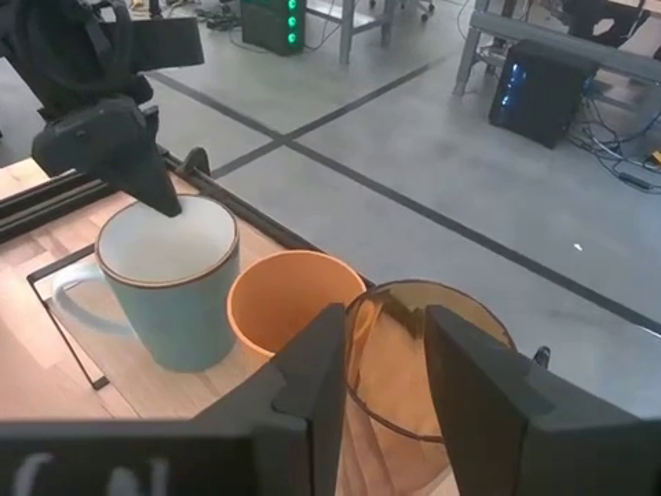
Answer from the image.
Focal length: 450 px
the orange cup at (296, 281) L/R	left
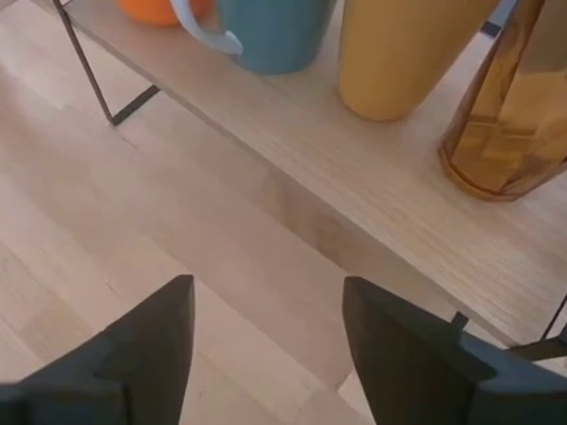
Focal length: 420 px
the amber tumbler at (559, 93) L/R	right
